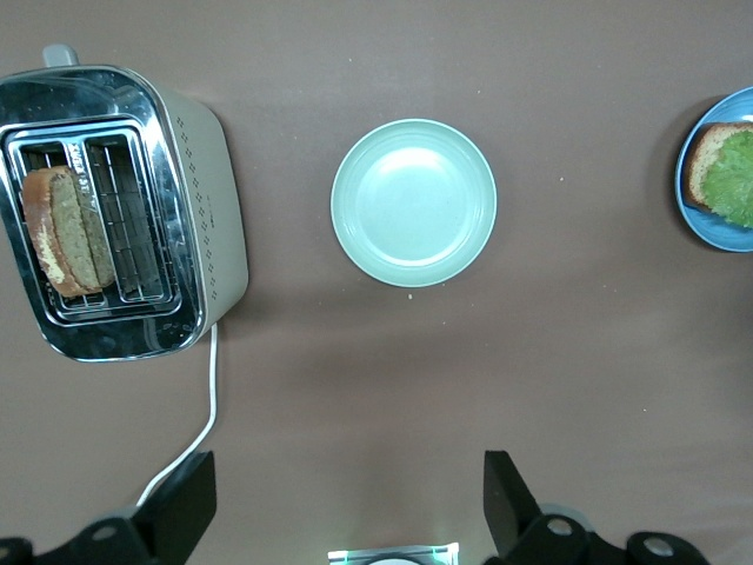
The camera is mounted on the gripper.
If the blue plate near x=414, y=191 were picked up and set down at the toaster, it would have traveled across the image to the left.
the blue plate near x=414, y=191 is the destination; in depth from the camera, the toaster goes farther
